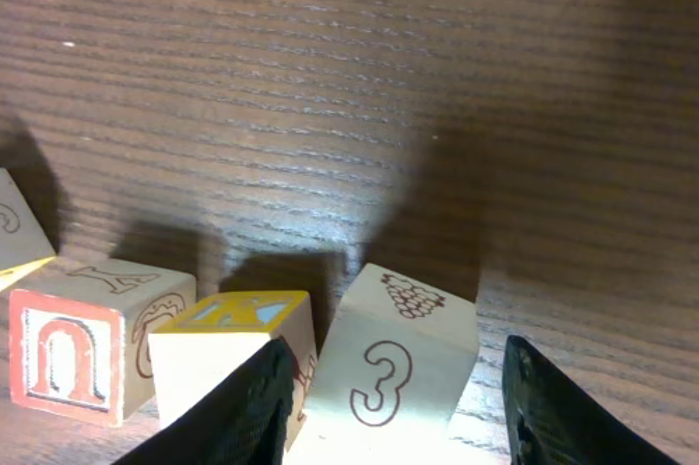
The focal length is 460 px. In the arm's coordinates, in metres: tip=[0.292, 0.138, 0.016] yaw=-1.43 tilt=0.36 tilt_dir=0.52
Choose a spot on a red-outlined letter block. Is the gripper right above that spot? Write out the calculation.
Red-outlined letter block: pixel (90, 312)
Where the gripper would land: (387, 378)
Error right in the picture ≈ -0.068 m
Error up in the picture ≈ 0.011 m
Picture right, in the arm's axes = (cos(yaw), sin(yaw)) = (cos(-1.43), sin(-1.43)) = (0.140, -0.990)
Picture up, in the arm's axes = (-sin(yaw), cos(yaw)) = (0.990, 0.140)
Move = error right × picture right + error up × picture up = -0.068 × (0.140, -0.990) + 0.011 × (0.990, 0.140) = (0.001, 0.069) m
Goal = tip + move = (0.292, 0.138) + (0.001, 0.069) = (0.293, 0.207) m
Length of the move = √(0.001² + 0.069²) = 0.069 m
Lined up (within 0.02 m)? 0.069 ≥ 0.02, so no
